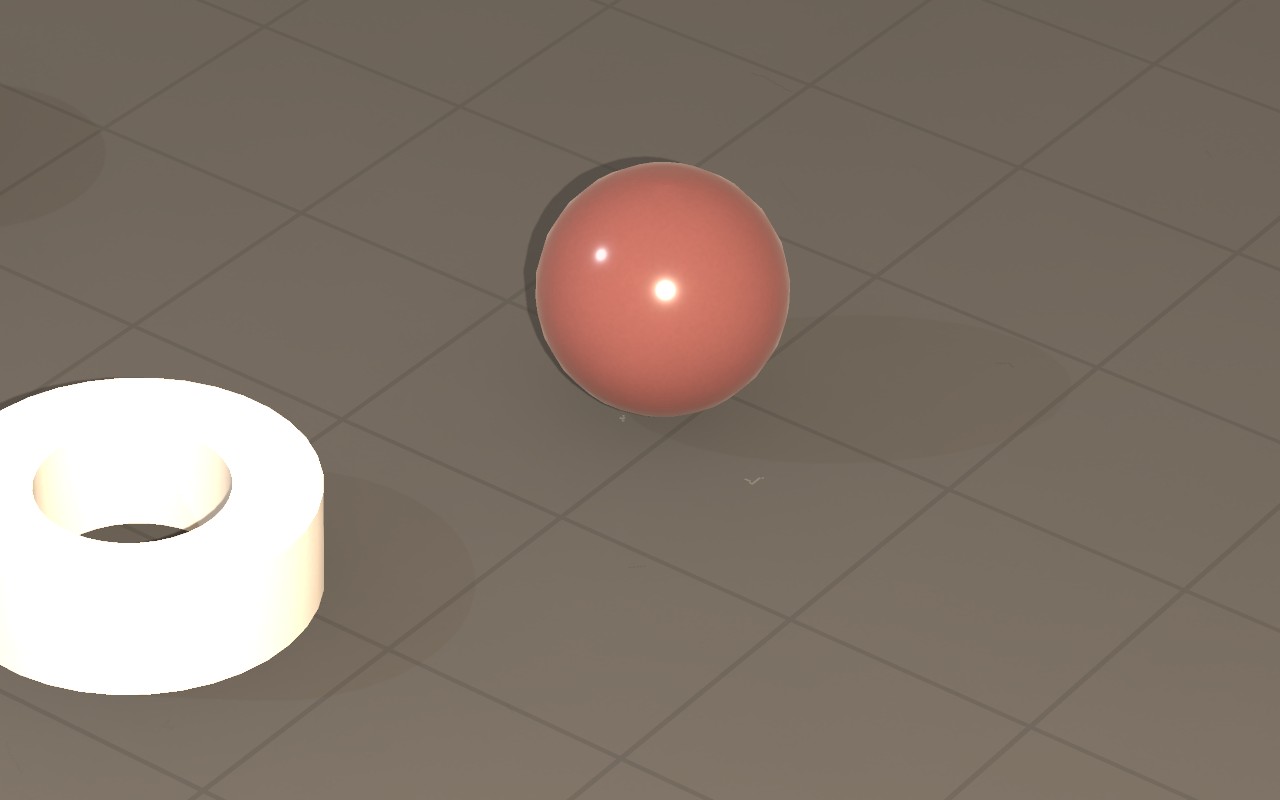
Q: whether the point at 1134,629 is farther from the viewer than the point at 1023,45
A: Nope
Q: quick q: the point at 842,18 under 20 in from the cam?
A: Nope
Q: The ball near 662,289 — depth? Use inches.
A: About 37.7 in
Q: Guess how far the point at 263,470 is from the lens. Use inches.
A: About 36.9 in
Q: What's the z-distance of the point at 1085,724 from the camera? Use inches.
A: About 36.1 in
